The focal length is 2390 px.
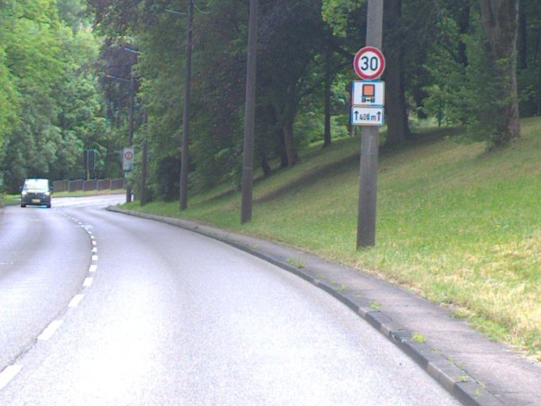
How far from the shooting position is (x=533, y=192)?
48.1 metres

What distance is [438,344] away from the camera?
2127cm

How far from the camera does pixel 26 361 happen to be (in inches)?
784

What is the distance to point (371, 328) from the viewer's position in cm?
2448

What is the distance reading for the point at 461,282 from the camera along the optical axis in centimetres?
3145

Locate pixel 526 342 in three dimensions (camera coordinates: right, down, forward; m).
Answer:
(2.30, 1.25, 21.49)

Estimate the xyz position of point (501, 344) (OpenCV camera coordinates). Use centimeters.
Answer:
(206, 125, 2127)

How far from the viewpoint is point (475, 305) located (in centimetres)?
2773

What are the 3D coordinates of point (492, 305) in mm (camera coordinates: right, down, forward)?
(2484, 1132, 26676)

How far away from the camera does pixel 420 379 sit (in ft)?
60.7

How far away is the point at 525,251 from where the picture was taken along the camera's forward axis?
33.8 meters

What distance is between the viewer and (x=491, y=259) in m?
34.1
